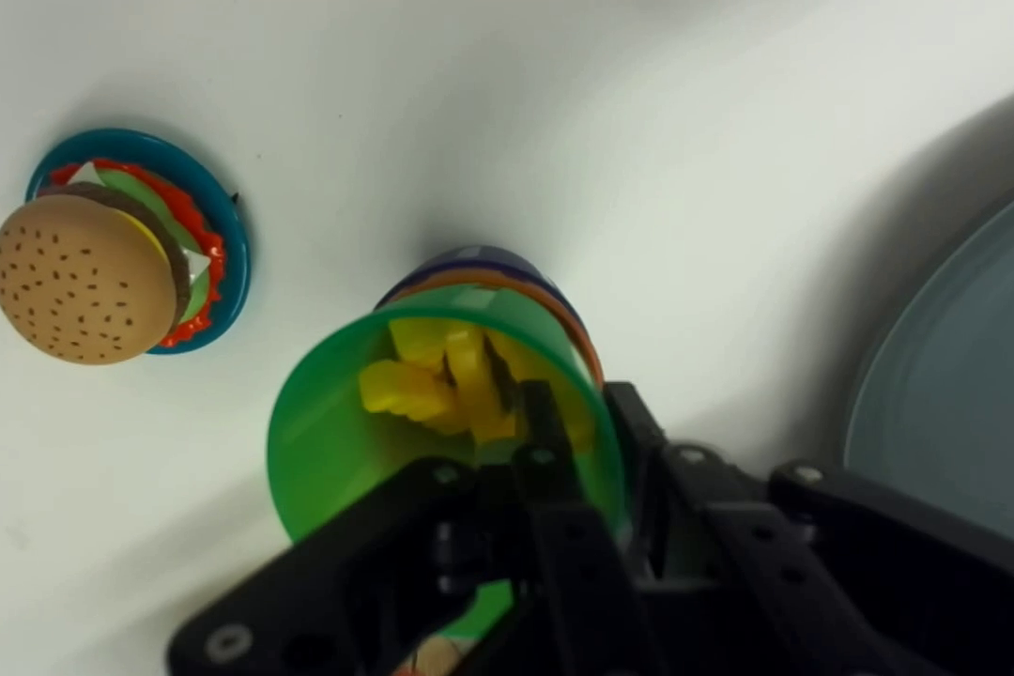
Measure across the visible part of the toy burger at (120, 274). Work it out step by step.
Real size ≈ 9.2 cm
Opposite edges: (98, 130), (133, 356)
Size in pixels = √((133 − 98)² + (356 − 130)²) = 229 px
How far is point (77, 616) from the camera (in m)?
0.403
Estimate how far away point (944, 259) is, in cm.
24.0
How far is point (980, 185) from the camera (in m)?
0.260
